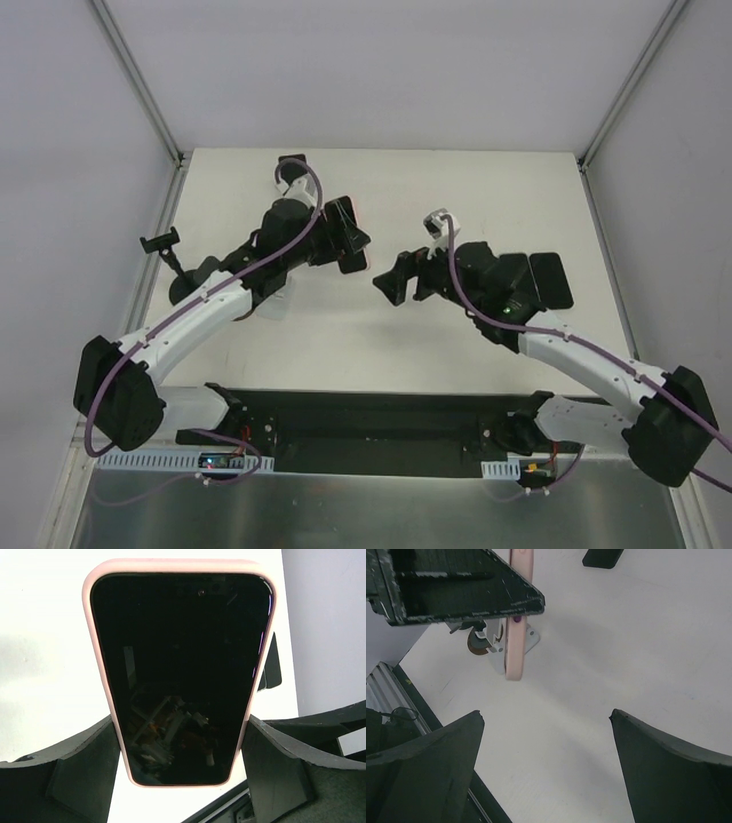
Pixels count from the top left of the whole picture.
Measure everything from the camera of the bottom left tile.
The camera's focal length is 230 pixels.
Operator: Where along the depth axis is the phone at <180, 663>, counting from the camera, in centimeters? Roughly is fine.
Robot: about 10 cm
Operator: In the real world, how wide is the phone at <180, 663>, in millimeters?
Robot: about 69 mm
